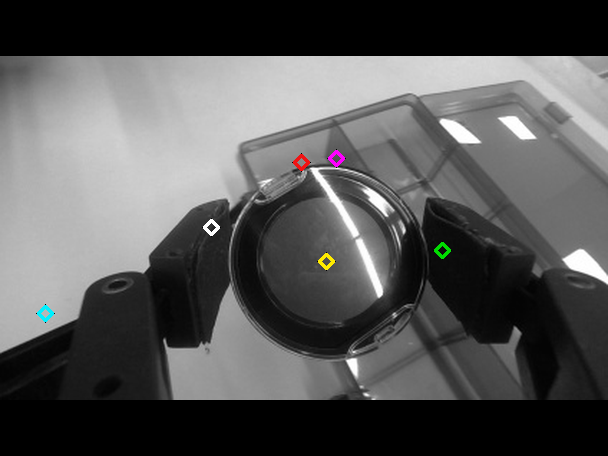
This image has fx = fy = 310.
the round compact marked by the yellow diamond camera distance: 8.4 cm.
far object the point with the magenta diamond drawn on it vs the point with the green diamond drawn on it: The point with the magenta diamond drawn on it.
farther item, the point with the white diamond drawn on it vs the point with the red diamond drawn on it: The point with the red diamond drawn on it.
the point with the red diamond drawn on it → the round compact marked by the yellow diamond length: 16.0 cm.
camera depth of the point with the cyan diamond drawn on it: 17.2 cm.
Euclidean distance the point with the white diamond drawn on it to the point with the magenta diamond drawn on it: 15.0 cm.
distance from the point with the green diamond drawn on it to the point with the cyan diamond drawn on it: 20.5 cm.
